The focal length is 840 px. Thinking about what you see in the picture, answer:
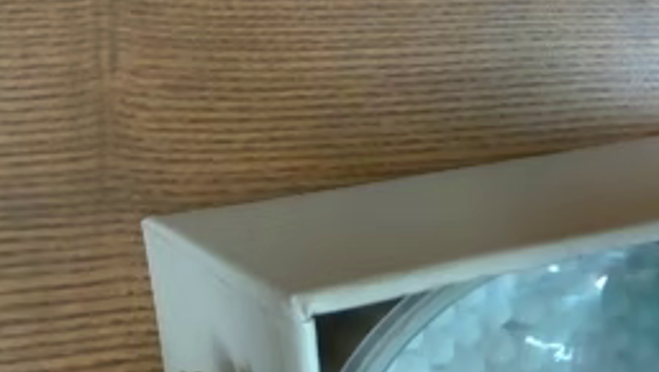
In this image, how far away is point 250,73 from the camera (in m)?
0.185

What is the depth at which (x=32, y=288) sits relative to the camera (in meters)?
0.170

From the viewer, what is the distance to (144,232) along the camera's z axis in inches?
6.98

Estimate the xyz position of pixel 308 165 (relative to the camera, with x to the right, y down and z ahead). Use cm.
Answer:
(-0.5, -0.5, 19.0)

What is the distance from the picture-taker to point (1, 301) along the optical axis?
168 millimetres

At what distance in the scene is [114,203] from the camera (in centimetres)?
17.5

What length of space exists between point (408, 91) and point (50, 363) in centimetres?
10.1

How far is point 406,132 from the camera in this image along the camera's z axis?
19.8cm

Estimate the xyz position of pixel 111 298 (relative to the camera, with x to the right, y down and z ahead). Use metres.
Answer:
(-0.047, 0.024, 0.176)

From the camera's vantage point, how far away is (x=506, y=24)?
20.7 cm

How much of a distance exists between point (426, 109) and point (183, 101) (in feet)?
0.190

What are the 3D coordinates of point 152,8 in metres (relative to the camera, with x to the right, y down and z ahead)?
(-0.039, -0.039, 0.177)

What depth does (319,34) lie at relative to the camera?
190mm

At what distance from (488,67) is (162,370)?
0.104 metres

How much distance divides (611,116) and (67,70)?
5.25 inches

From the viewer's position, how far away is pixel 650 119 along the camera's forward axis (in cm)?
22.1

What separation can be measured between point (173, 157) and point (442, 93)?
0.217ft
